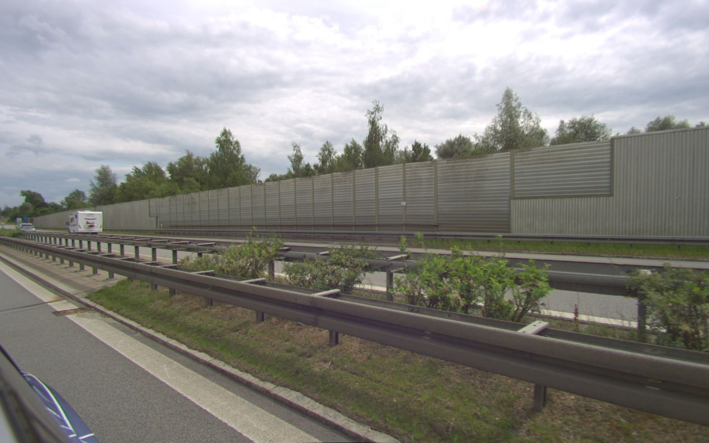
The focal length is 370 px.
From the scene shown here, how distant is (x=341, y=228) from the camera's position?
81.5 ft

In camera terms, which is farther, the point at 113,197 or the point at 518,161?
the point at 113,197

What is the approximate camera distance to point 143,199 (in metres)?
61.0

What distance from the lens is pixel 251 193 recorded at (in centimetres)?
3212

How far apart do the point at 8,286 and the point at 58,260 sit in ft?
10.8

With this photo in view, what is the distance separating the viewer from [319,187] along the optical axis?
86.3ft

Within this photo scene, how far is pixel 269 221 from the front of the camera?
99.6 ft

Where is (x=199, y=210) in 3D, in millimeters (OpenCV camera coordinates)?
(-15711, -936, 38814)

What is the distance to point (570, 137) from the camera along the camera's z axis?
58.3 metres

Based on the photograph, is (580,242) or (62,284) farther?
(580,242)

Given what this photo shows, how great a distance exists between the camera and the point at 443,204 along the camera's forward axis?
1990 cm

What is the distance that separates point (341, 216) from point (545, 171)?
12561 mm

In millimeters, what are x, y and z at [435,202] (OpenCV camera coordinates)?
(4716, -943, 20194)

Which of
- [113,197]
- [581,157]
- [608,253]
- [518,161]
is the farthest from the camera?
[113,197]

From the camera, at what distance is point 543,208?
16.8m

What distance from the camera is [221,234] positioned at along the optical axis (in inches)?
1301

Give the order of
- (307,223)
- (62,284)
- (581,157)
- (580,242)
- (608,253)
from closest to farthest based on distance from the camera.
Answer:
(62,284), (608,253), (580,242), (581,157), (307,223)

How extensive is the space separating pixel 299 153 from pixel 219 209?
1072 inches

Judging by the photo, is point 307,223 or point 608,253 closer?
point 608,253

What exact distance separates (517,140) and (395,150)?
494 inches

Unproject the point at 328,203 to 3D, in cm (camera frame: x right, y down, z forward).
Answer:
(-143, -115, 2567)

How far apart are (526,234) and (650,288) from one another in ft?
50.3

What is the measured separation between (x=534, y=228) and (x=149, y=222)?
48.8m
